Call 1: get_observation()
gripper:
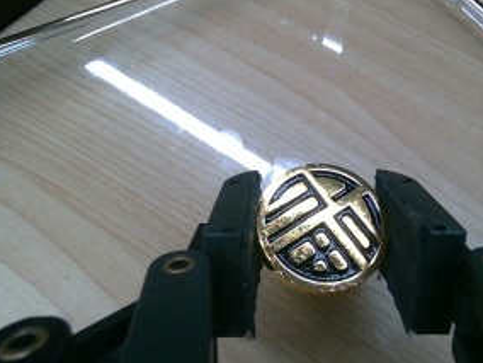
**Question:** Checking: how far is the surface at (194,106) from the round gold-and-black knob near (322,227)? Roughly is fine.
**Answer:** 9 cm

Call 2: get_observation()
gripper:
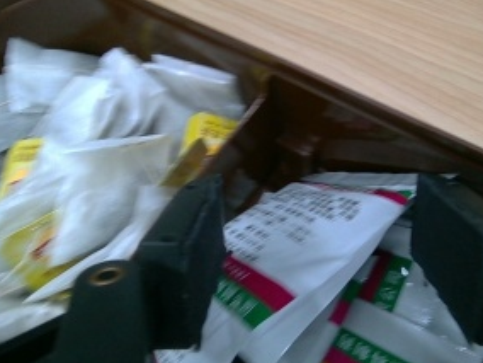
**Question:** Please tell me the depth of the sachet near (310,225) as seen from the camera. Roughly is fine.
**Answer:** 12 cm

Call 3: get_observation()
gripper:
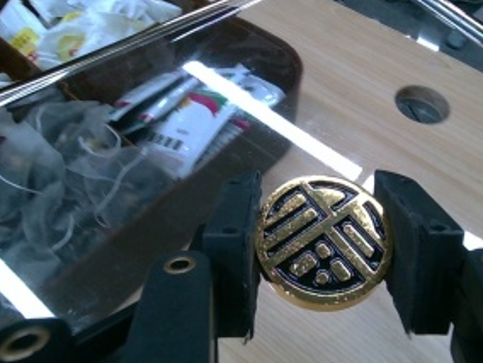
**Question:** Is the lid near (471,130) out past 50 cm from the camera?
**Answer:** nope

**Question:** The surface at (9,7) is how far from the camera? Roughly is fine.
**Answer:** 31 cm

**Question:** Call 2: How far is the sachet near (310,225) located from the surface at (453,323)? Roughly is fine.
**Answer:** 5 cm

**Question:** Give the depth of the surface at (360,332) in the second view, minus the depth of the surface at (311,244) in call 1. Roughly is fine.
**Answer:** 2 cm

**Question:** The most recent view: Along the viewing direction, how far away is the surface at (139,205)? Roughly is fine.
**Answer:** 20 cm

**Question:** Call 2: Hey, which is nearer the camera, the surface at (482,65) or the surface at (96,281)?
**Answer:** the surface at (96,281)

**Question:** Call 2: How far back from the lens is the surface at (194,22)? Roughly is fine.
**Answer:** 14 cm

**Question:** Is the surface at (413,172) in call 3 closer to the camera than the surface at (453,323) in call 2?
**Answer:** nope

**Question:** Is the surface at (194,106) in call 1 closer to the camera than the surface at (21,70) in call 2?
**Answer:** yep

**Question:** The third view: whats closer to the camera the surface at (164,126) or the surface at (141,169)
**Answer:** the surface at (141,169)

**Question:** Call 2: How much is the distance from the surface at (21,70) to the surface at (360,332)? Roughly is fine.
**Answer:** 17 cm

